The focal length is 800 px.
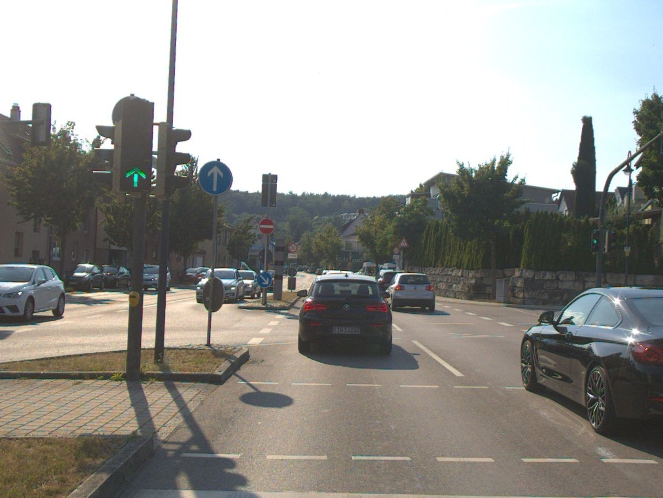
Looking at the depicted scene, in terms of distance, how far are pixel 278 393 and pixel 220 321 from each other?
1298 cm

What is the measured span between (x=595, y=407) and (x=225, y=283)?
28.2 m

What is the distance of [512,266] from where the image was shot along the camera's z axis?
45347 mm

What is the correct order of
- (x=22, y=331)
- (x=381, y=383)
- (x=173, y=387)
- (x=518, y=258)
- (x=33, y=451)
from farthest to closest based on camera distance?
1. (x=518, y=258)
2. (x=22, y=331)
3. (x=381, y=383)
4. (x=173, y=387)
5. (x=33, y=451)

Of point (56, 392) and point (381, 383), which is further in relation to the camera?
point (381, 383)

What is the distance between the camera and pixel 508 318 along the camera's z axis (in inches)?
1048

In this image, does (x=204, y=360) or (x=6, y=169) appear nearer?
(x=204, y=360)

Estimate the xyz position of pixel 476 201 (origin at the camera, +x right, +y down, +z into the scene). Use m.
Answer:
(7.83, -2.43, 43.29)

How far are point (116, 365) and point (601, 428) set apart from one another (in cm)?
675

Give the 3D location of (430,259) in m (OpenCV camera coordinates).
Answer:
(7.36, 0.72, 59.55)

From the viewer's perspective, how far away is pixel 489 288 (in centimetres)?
4623

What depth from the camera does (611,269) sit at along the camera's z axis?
38.3 meters

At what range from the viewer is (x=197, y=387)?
10170mm

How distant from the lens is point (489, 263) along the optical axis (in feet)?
154

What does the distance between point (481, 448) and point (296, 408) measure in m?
2.50

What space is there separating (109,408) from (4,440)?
212 cm

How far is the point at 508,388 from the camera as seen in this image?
1058 cm

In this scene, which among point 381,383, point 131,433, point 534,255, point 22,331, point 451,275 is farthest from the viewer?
point 451,275

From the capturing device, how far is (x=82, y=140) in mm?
46014

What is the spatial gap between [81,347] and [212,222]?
58264 millimetres

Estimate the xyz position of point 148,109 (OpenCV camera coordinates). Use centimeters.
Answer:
(-232, -169, 1031)

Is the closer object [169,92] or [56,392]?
[56,392]

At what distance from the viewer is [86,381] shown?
410 inches
